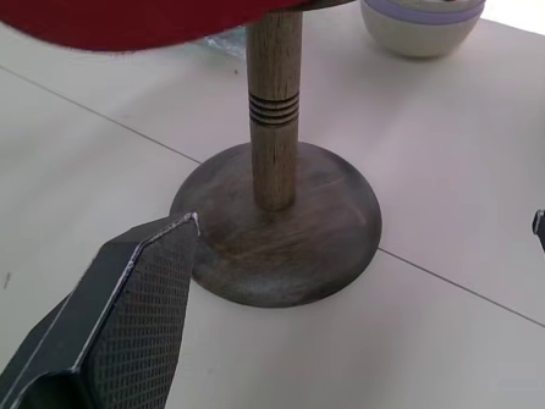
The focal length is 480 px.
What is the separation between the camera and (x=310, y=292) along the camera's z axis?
31.6 cm

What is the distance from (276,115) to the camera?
0.28 metres

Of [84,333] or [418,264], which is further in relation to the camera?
[418,264]

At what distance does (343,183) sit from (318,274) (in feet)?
0.29

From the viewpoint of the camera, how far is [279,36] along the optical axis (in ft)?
0.78

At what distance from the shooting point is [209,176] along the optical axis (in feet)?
1.24

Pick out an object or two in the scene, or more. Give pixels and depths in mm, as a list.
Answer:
- hat stand [273, 110]: 280 mm

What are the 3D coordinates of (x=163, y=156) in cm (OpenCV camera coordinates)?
(-9.2, -4.1, 41.4)

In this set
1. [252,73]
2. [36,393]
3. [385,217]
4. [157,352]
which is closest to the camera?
[36,393]

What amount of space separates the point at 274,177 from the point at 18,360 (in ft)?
0.89

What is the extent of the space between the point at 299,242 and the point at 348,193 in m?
0.06

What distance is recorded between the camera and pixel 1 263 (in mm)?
339

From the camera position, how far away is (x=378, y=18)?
465mm

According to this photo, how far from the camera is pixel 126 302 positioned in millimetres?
69

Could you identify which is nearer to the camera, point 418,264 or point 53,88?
point 418,264

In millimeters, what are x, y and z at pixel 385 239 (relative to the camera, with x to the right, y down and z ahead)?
(84, 26, 353)

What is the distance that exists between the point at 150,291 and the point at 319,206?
0.940ft

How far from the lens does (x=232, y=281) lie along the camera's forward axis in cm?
31.6
